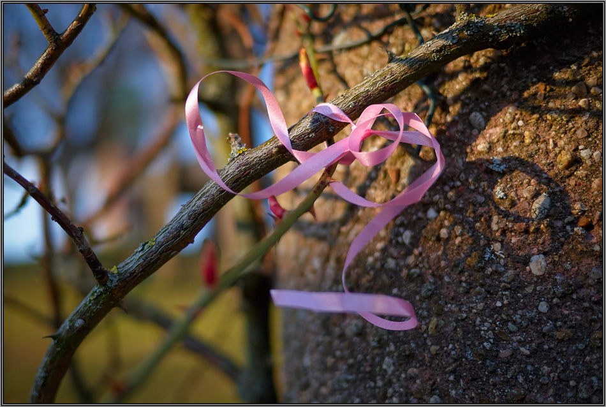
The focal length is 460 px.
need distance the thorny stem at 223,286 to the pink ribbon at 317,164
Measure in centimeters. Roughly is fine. 6 centimeters
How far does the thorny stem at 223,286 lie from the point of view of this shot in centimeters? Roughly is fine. 17 centimeters
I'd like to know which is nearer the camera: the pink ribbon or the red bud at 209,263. the pink ribbon
